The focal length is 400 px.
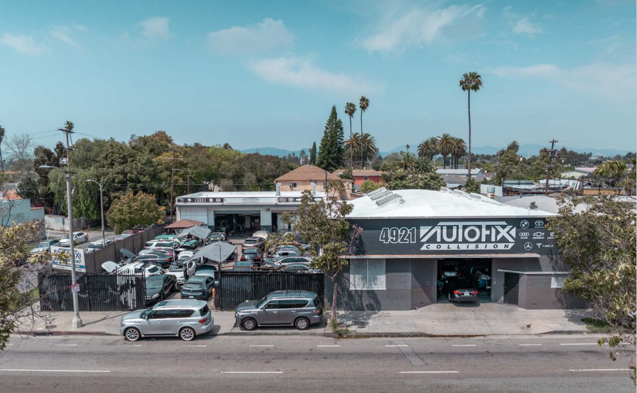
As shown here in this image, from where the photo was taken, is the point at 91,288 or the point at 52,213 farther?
the point at 52,213

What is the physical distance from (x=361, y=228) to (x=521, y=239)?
824 centimetres

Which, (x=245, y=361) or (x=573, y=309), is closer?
(x=245, y=361)

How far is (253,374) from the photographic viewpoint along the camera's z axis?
13789 mm

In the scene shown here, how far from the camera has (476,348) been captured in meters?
16.0

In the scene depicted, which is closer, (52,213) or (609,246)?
(609,246)

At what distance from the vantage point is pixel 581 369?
1392 cm

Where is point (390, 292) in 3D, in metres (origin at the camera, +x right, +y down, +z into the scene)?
(3.68, 4.88, 20.31)

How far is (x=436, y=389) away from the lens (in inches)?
492

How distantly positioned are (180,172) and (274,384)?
174 ft

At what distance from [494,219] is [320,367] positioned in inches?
449

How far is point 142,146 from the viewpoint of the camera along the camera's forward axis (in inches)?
2803

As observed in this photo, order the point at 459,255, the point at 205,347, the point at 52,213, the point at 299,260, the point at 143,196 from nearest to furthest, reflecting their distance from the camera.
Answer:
1. the point at 205,347
2. the point at 459,255
3. the point at 299,260
4. the point at 143,196
5. the point at 52,213

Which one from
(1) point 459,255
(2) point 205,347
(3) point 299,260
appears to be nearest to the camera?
(2) point 205,347

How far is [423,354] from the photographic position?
15.4 metres

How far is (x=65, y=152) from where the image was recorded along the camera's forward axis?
239 ft

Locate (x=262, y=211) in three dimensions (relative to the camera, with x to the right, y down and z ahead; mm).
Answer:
(-6356, 1752, 45344)

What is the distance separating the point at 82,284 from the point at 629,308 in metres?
22.9

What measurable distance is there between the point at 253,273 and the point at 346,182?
4397 cm

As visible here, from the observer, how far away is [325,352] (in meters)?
15.6

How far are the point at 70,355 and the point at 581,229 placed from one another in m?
21.9

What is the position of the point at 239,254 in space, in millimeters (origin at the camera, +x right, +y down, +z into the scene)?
(-7186, 5219, 36062)

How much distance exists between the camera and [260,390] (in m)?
12.6
